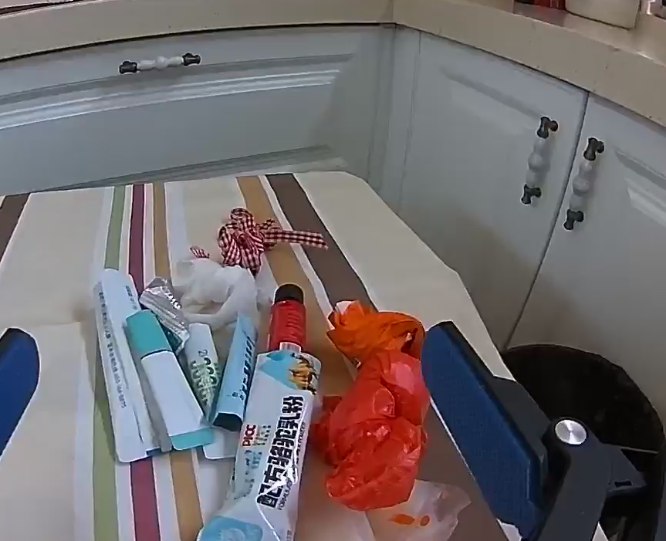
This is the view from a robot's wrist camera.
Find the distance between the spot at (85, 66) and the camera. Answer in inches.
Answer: Estimated at 22 inches.
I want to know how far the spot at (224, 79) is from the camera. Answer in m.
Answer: That's 0.67 metres.
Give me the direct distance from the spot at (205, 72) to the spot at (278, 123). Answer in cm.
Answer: Roughly 16 centimetres in a straight line.
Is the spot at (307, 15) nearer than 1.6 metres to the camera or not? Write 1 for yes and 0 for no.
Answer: 1
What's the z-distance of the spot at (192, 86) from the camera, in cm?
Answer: Its depth is about 65 centimetres.
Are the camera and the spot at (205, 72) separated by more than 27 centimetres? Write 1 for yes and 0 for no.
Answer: 1
